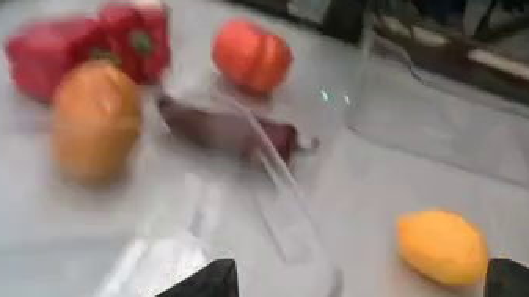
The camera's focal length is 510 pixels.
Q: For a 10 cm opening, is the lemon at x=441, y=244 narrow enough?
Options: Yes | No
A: Yes
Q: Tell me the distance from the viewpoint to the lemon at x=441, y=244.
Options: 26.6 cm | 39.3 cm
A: 39.3 cm
